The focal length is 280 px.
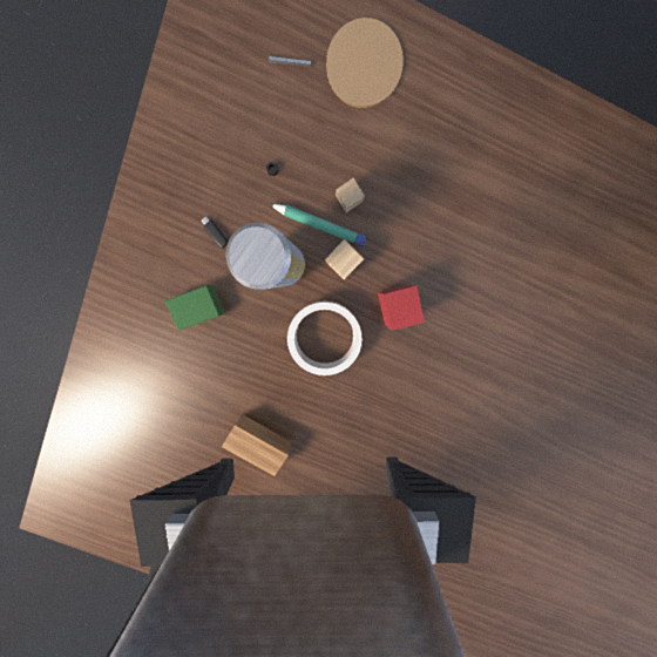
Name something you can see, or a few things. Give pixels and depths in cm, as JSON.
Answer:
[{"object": "block", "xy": [344, 259], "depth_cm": 32.4}, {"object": "cube", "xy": [350, 195], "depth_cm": 31.9}, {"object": "marker", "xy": [320, 224], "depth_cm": 33.6}, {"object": "can", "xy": [263, 257], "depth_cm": 22.4}]

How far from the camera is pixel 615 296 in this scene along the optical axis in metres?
0.36

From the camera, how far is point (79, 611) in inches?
49.47

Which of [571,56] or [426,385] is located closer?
[426,385]

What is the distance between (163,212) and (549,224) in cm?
47.7

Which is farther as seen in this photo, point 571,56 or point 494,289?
point 571,56

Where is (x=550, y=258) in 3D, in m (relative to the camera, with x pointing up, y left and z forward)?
(0.088, -0.280, 0.353)

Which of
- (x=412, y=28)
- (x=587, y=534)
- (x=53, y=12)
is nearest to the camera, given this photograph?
(x=412, y=28)

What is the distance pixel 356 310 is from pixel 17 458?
1589 millimetres

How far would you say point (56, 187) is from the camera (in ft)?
3.10

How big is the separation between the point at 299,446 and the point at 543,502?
37.1 centimetres

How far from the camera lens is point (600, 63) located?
0.87m

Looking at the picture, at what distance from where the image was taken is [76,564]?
1212 millimetres

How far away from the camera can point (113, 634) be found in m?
1.28

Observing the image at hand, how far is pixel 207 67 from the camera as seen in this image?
319 millimetres

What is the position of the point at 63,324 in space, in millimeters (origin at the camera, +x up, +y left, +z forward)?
(15, 970, 1026)

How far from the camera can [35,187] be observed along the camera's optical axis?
37.16 inches

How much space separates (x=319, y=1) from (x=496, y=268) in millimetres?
362
